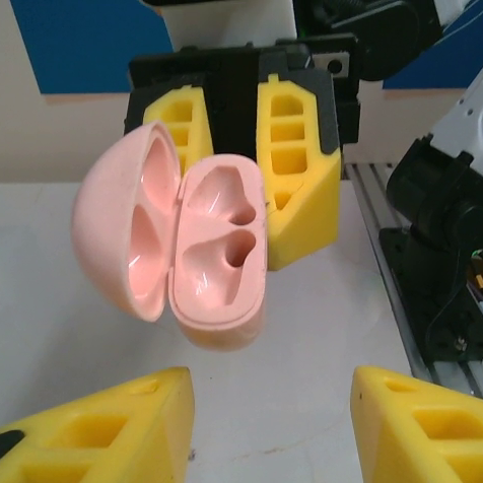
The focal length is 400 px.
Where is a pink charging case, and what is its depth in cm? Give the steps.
Location: (155, 234)
Endpoints: (78, 193), (265, 268)
Span in the image = √((265 - 78)² + (268 - 193)²) = 201 px
Real span ≈ 4.1 cm
Depth = focal length × real span / span in the image = 400 × 4.1 / 201 = 8.2 cm
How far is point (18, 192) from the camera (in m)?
0.635
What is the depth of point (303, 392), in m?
0.328
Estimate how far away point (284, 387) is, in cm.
33.2
